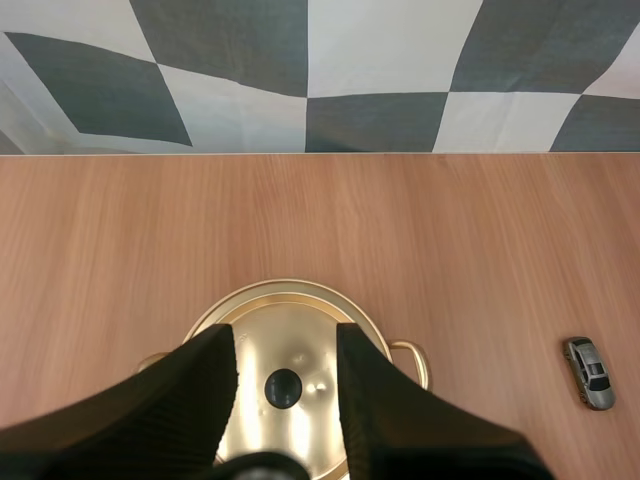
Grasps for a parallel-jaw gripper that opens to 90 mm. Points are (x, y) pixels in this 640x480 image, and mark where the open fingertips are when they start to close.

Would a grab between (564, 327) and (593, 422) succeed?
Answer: Yes

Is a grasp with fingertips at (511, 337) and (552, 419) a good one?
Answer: No

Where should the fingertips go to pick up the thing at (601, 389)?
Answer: [[548, 340], [626, 400]]

